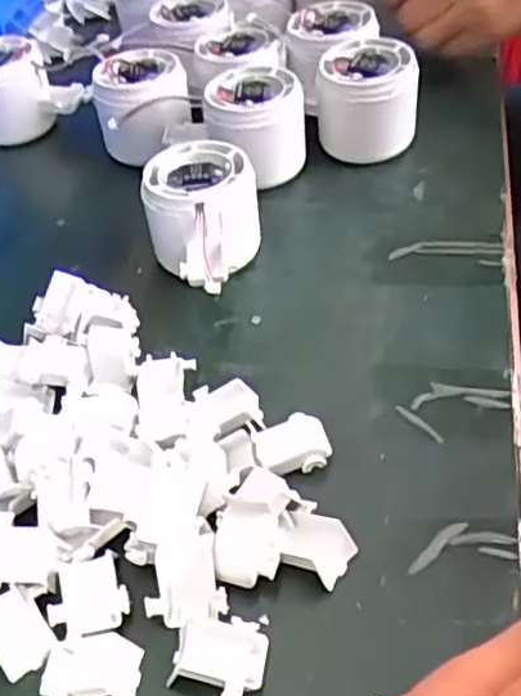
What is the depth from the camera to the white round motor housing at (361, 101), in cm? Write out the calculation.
Edge pixels: (367, 38), (367, 166)
True size across the view: about 7.6 cm
Size in the image = 166 - 38 = 128 px
Focal length: about 780 px
Depth = focal length * true size / size in the image = 780 * 7.6 / 128 = 46.3 cm
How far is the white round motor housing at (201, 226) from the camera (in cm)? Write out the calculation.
Edge pixels: (208, 139), (208, 293)
True size across the view: about 7.9 cm
Size in the image = 293 - 139 = 154 px
Depth = focal length * true size / size in the image = 780 * 7.9 / 154 = 40.0 cm
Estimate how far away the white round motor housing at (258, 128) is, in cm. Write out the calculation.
Edge pixels: (257, 64), (258, 190)
True size across the view: about 7.4 cm
Size in the image = sqrt((258 - 257)^2 + (190 - 64)^2) = 126 px
Depth = focal length * true size / size in the image = 780 * 7.4 / 126 = 45.8 cm
